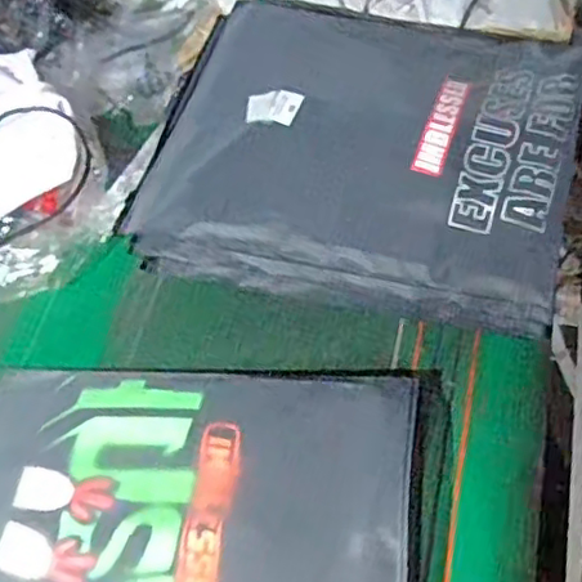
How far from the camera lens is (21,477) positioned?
0.59 m

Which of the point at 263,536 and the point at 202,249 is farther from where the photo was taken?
the point at 202,249

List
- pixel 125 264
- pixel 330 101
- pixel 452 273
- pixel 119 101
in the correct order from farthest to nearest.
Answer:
pixel 119 101
pixel 125 264
pixel 330 101
pixel 452 273

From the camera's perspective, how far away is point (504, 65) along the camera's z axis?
60.9 cm

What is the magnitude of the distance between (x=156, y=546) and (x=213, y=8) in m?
0.53

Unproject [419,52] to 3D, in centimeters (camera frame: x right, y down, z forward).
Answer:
(10.9, -20.3, 61.5)

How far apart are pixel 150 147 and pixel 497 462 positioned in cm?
43.8

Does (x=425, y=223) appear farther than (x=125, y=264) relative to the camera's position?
No

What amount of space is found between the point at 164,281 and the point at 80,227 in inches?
3.37

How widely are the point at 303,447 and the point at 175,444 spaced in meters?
0.10

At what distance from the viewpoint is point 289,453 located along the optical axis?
1.828ft

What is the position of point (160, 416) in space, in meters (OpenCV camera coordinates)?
(-0.097, 0.094, 0.587)

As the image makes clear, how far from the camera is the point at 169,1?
0.82 m

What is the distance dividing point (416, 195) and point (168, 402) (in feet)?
0.81

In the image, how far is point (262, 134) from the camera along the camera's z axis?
0.60 metres

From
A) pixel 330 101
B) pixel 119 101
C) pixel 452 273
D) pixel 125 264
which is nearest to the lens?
pixel 452 273

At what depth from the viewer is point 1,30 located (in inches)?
28.12

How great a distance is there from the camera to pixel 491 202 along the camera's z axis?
1.769 feet

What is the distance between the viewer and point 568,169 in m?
0.54

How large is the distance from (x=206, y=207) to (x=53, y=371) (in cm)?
19.4

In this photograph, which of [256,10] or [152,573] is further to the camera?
[256,10]

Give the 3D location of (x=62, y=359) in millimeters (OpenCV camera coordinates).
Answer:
(-194, 57, 667)

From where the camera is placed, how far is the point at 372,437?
545 millimetres
